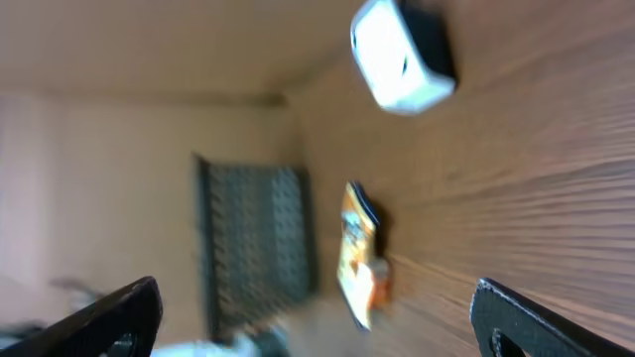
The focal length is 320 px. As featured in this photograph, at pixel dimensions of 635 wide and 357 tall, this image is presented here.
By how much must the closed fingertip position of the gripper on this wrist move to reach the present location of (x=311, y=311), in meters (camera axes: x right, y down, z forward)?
(-0.009, 0.323, 0.758)

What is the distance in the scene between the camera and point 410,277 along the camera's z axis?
47.0 centimetres

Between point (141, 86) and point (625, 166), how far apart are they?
931 millimetres

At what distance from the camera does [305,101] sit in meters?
0.82

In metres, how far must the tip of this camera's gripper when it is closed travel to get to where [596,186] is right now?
0.28

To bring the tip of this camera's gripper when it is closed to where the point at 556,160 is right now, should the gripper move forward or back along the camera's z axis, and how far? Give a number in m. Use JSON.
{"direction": "forward", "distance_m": 0.185}

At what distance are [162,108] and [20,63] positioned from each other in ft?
1.21

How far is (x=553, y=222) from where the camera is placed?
11.19 inches

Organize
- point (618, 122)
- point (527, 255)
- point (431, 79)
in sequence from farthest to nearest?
point (431, 79) > point (527, 255) > point (618, 122)

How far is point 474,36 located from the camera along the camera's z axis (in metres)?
0.35

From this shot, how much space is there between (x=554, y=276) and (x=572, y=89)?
0.16m

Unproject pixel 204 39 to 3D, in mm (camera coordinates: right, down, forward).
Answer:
(-197, -248, 574)

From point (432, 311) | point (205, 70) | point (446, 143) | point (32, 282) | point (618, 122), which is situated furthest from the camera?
point (32, 282)

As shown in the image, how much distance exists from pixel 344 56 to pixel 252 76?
0.852ft

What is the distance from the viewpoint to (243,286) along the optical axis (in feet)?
2.27

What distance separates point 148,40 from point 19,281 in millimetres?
775

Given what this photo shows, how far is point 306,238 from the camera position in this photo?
2.591 feet

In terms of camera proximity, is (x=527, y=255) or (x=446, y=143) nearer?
(x=527, y=255)

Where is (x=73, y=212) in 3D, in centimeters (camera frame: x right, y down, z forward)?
(-68.5, 10.1, 90.8)

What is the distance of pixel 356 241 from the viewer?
54.5 centimetres

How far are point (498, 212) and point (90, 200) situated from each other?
3.377 feet

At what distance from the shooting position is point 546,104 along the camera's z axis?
285mm

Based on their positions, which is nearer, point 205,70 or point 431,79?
point 431,79

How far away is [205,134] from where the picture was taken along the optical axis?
3.467 feet

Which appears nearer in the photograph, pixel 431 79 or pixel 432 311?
pixel 431 79

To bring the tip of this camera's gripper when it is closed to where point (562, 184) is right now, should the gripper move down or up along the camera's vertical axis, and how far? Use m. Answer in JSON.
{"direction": "up", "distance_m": 0.028}

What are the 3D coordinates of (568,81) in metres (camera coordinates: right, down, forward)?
(0.213, -0.080, 0.268)
